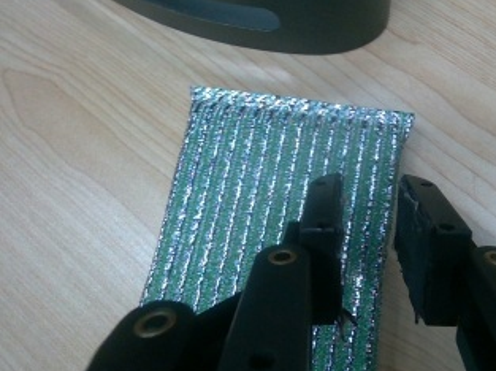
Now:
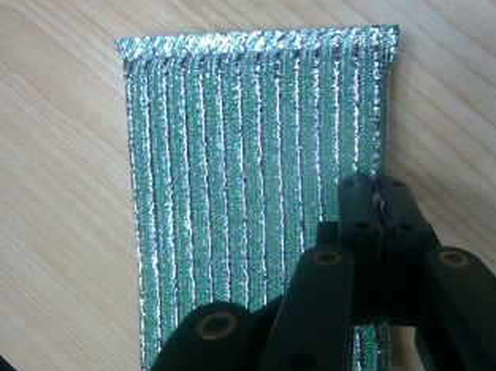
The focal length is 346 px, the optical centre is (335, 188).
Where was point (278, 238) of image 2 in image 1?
hidden
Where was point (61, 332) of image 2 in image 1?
out of view
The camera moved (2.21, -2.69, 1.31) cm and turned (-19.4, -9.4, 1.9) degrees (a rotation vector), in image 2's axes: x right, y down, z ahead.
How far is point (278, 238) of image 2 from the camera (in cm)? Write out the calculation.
Same point in image 1: hidden, so can't triangulate
Depth: about 11.1 cm
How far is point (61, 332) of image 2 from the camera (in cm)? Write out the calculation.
Same point in image 1: out of view, so can't triangulate
Depth: about 15.3 cm
